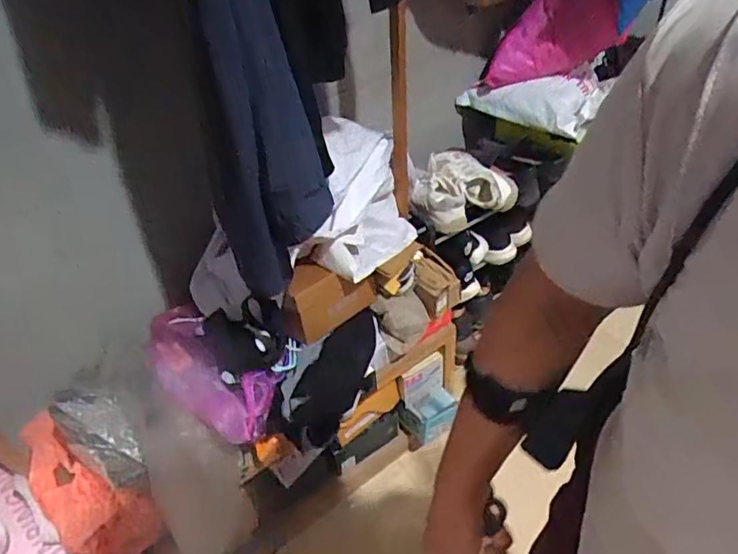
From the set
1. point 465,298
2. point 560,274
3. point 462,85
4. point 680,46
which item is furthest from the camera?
point 462,85

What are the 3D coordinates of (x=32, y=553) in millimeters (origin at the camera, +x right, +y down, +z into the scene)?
(-575, 472, 906)

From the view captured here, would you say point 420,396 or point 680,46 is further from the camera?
point 420,396

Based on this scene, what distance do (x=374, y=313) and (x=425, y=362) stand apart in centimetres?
23.7

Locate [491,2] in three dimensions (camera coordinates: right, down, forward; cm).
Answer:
(29.2, -65.5, 126.7)

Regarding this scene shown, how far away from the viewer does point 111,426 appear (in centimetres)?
88.9

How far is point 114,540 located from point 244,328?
0.415 m

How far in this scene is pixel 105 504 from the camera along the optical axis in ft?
2.885

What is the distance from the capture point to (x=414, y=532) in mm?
1440

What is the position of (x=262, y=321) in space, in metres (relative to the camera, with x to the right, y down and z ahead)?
(-0.205, 0.085, 1.022)

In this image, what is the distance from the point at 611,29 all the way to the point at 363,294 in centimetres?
106.6

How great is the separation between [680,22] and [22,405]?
4.577 feet

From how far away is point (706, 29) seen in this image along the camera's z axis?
20.6cm

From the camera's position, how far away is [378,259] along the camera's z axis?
3.634 ft

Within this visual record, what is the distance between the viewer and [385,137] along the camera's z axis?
1159 millimetres

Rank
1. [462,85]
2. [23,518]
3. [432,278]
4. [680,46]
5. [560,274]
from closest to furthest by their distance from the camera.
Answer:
1. [680,46]
2. [560,274]
3. [23,518]
4. [432,278]
5. [462,85]

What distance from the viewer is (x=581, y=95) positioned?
141.4 cm

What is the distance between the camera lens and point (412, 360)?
1240 millimetres

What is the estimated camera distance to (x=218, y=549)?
49.63 inches

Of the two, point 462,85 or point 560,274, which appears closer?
point 560,274

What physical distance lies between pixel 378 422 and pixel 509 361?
0.965 m

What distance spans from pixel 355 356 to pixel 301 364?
120 mm

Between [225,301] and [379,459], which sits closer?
[225,301]
